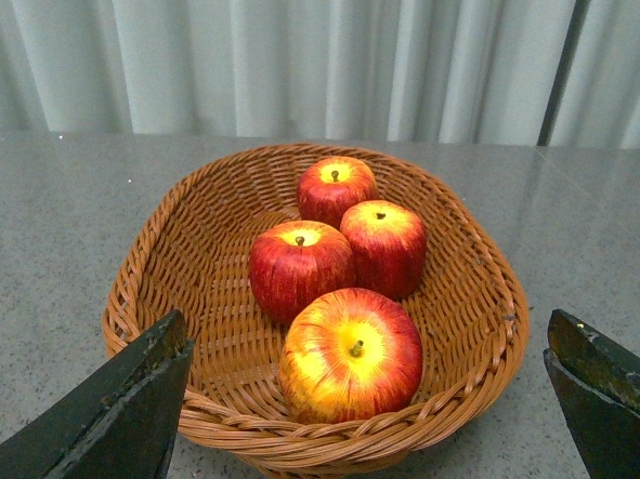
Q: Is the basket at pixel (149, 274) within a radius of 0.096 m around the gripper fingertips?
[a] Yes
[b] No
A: [b] No
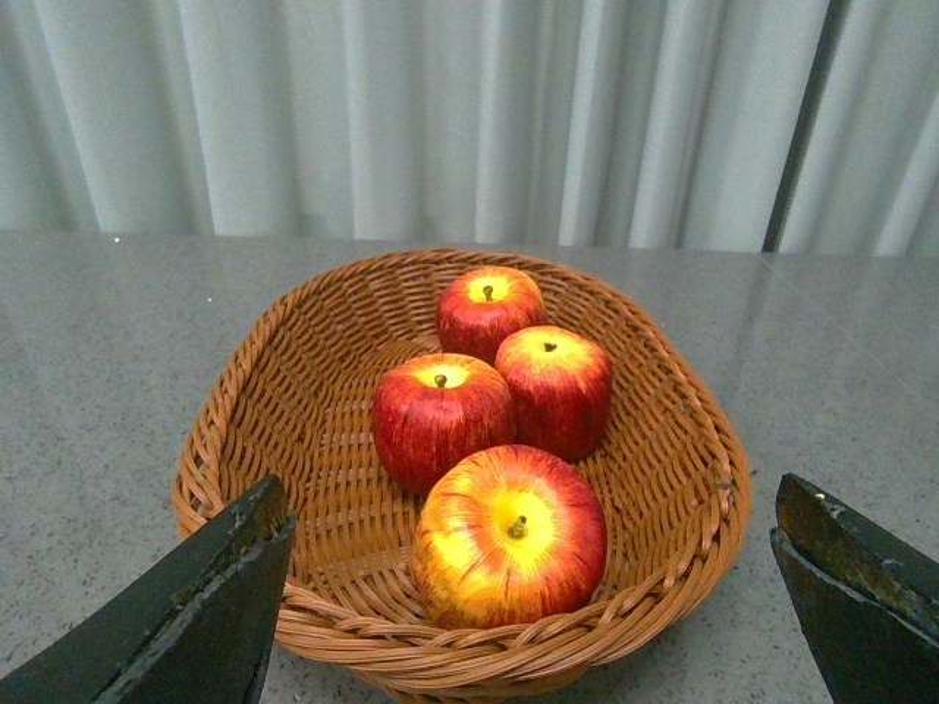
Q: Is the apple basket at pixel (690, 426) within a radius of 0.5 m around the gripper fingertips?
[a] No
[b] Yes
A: [b] Yes
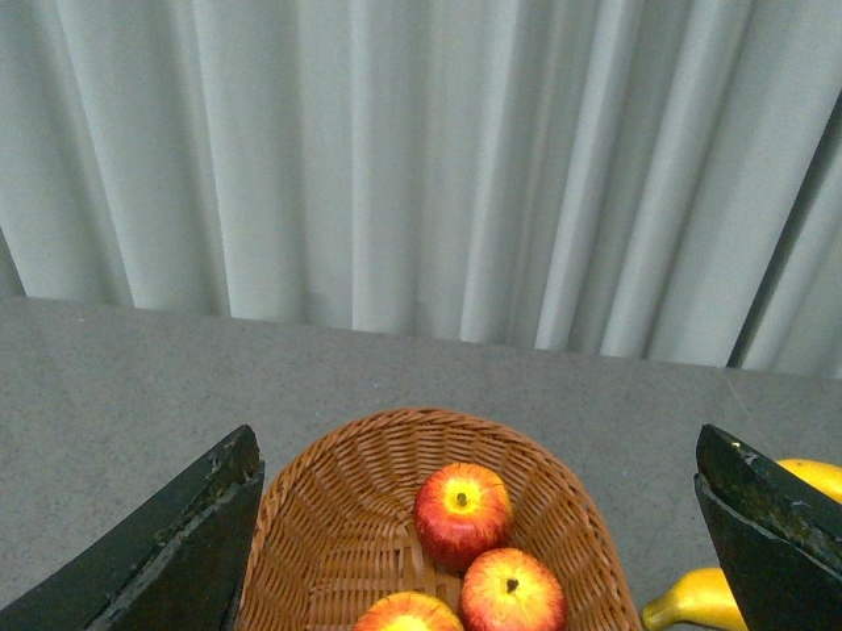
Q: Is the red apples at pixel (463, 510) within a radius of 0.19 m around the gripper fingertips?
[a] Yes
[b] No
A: [b] No
